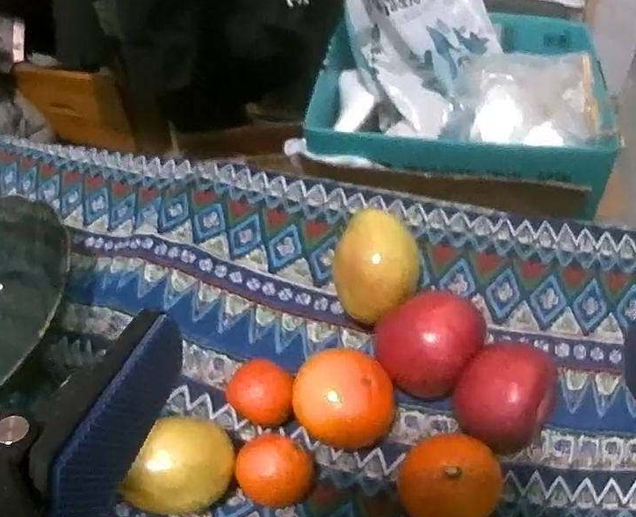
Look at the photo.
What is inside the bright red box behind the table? The box behind the table is teal, not red, and it holds plastic bags.
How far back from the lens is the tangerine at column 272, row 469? about 309 mm
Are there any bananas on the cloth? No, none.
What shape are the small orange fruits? Round, like balls
